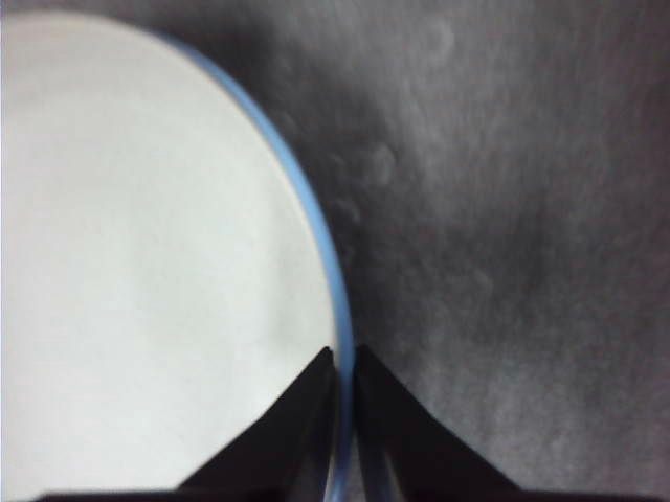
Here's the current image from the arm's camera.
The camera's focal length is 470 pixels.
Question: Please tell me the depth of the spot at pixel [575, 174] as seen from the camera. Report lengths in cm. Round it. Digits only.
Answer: 14

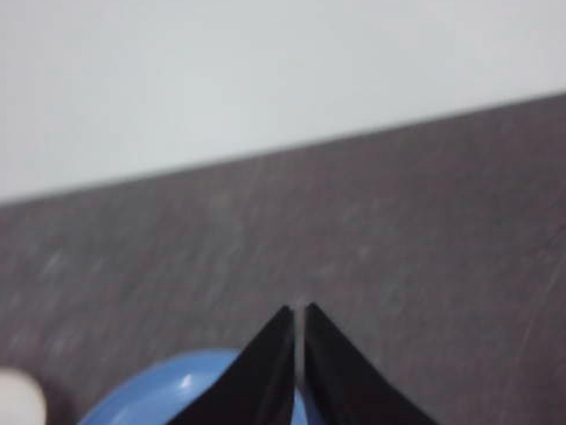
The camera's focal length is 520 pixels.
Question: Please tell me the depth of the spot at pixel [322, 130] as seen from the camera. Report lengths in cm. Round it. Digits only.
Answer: 77

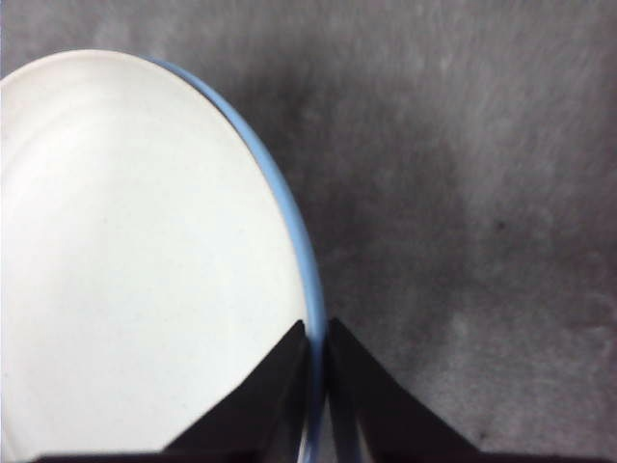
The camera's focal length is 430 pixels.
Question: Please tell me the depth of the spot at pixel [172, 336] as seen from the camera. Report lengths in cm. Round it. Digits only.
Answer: 15

